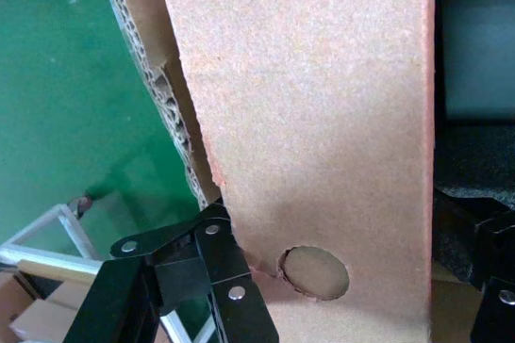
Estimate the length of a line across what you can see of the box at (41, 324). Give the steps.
Real span ≈ 11.6 cm
Endpoints: (37, 341), (48, 302)
Span in the image = √((48 − 37)² + (341 − 302)²) = 41 px
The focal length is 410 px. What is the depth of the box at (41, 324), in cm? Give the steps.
Depth = focal length × real span ÷ span in the image = 410 × 11.6 ÷ 41 = 116.0 cm
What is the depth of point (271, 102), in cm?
10.5
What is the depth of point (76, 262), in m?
1.28
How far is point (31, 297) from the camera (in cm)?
136.3
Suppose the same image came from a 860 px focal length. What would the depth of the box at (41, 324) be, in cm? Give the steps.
Depth = focal length × real span ÷ span in the image = 860 × 11.6 ÷ 41 = 243.3 cm
